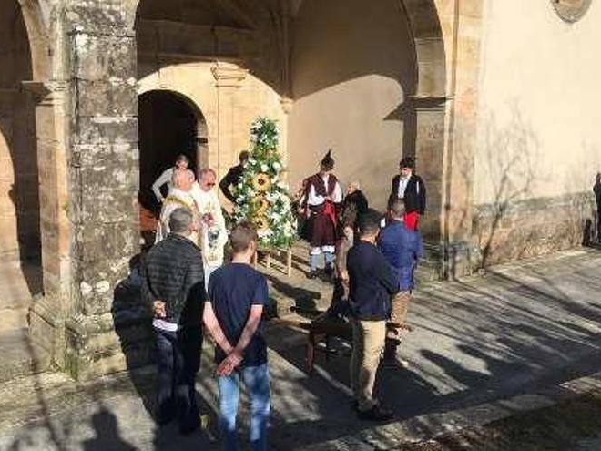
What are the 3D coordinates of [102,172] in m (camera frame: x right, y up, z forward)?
(-1.69, 0.45, 6.24)

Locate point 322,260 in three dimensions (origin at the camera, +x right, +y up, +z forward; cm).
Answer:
(33, -51, 1066)

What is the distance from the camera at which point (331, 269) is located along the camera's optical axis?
9.44 meters

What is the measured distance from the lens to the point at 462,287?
9.57 metres

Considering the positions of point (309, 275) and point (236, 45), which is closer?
point (309, 275)

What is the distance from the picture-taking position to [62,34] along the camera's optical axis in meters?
6.04

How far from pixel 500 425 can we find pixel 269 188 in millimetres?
5389

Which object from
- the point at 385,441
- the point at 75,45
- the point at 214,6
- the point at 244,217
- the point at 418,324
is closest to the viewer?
the point at 385,441

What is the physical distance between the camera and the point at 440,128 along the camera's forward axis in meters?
9.49

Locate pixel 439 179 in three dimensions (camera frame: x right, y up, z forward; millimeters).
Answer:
(1874, 627, 9618)

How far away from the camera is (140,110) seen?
14.2 metres

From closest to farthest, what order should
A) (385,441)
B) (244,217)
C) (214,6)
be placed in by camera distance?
(385,441), (244,217), (214,6)

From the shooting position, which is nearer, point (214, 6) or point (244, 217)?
point (244, 217)

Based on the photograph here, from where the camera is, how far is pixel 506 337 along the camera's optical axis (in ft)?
25.1

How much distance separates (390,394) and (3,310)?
4462 mm

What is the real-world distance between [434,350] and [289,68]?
6331 mm

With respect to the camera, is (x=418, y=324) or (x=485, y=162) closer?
(x=418, y=324)

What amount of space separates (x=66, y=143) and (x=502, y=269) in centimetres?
680

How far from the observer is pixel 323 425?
548 cm

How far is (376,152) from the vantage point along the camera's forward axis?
34.9ft

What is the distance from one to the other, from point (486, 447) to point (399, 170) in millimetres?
6133

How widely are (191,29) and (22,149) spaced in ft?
10.00

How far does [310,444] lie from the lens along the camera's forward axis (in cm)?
513
